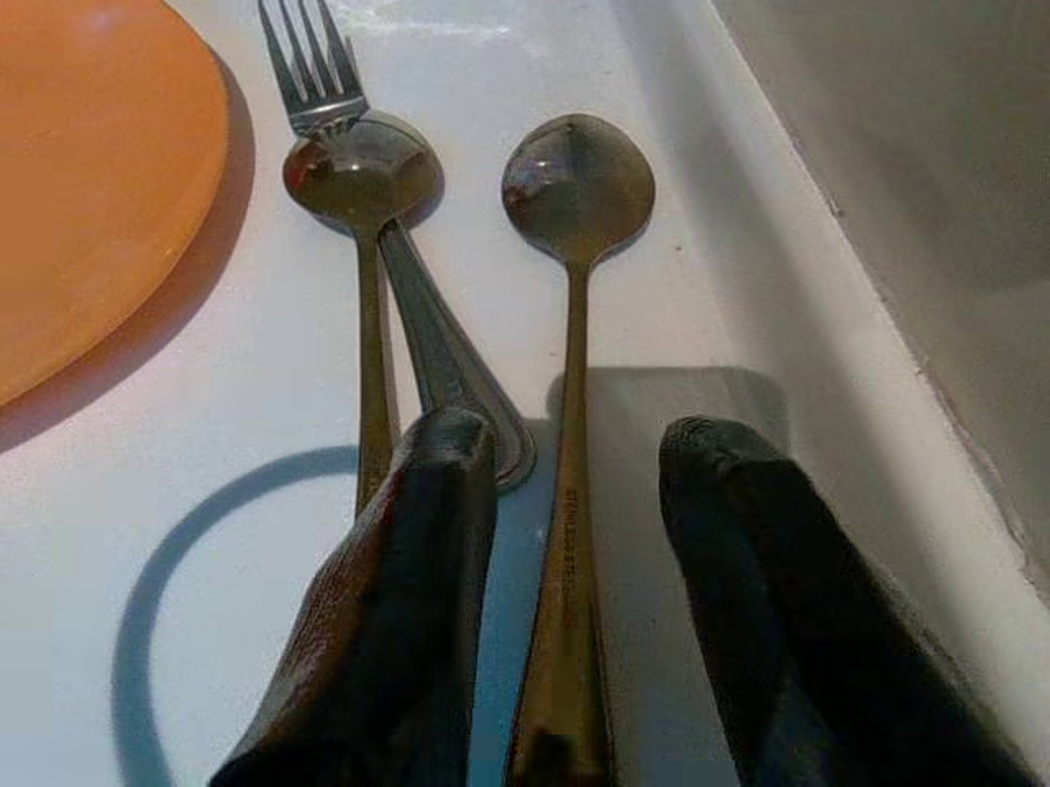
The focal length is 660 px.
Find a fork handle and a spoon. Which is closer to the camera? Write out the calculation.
Fork handle: at (453, 377), depth ≈ 15.1 cm
Spoon: at (578, 179), depth ≈ 18.5 cm
Depths: 15.1 < 18.5
Closer: fork handle
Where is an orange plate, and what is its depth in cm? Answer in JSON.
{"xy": [110, 86], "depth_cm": 20.3}
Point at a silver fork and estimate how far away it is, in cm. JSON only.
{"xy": [322, 94], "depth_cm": 21.8}
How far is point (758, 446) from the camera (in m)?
0.093
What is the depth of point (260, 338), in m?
0.157
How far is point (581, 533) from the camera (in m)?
0.127
